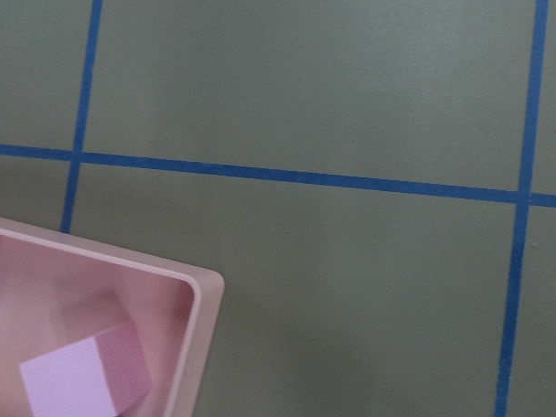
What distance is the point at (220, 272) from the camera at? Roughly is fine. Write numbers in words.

thirty-seven centimetres

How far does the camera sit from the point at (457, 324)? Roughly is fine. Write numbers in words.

thirty-five centimetres

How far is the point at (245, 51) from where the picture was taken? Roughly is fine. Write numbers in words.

thirty-eight centimetres

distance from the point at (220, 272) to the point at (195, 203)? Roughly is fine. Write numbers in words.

seven centimetres

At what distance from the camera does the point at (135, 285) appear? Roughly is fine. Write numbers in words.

thirty-eight centimetres

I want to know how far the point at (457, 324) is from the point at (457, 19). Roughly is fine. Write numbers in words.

twenty-six centimetres

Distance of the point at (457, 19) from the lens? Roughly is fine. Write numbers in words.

thirty-six centimetres

